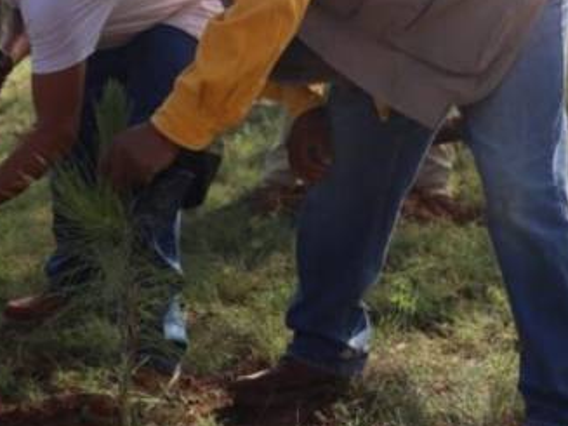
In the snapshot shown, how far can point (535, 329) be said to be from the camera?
2.40 m

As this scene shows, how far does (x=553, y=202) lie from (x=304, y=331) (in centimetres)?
90

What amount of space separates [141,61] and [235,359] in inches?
39.3

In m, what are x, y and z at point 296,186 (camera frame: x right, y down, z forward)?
(0.05, -0.13, 5.01)

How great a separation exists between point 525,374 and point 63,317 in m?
1.71

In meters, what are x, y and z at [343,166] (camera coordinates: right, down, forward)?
(0.15, -0.12, 2.68)

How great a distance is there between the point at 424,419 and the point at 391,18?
1.16 meters

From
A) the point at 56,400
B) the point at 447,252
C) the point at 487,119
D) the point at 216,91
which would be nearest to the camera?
the point at 216,91

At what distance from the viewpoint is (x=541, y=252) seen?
2325 millimetres

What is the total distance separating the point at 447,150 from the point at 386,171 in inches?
113

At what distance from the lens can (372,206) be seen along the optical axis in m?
2.71

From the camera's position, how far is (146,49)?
317 cm

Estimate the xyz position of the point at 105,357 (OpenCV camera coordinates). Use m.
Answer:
(-0.58, 0.46, 3.33)

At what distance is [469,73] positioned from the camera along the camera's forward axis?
225cm

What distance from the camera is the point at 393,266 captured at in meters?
4.07

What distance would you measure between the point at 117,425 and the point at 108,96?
96 centimetres

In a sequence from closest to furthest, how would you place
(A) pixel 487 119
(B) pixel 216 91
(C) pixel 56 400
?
(B) pixel 216 91 → (A) pixel 487 119 → (C) pixel 56 400

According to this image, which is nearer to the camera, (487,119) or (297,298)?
(487,119)

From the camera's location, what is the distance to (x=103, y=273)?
2.37 metres

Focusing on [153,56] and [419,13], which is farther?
[153,56]

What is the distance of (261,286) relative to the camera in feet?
12.9

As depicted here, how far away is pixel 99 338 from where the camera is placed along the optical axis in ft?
11.3

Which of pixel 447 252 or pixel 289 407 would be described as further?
pixel 447 252
